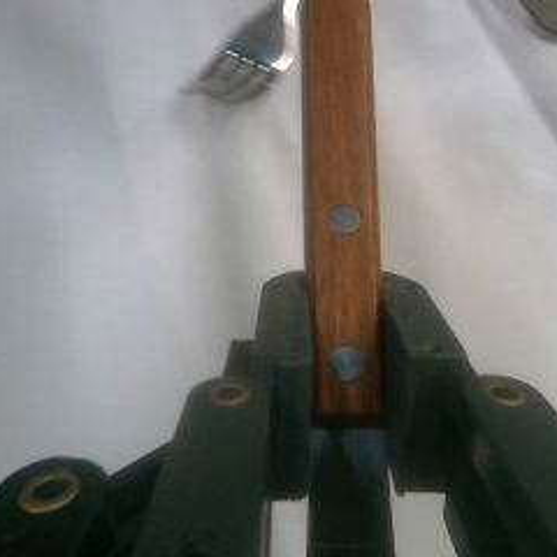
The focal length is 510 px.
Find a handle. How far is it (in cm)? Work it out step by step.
Pixel: (337, 175)
Edge pixels: (304, 213), (376, 211)
Span in the image = sqrt((376 - 304)**2 + (213 - 211)**2) = 72 px
Physical span ~ 1.3 cm
Depth = focal length * physical span / span in the image = 510 * 1.3 / 72 = 9.2 cm
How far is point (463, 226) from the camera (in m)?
0.177
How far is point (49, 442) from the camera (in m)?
0.129
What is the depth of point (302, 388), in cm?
7.1
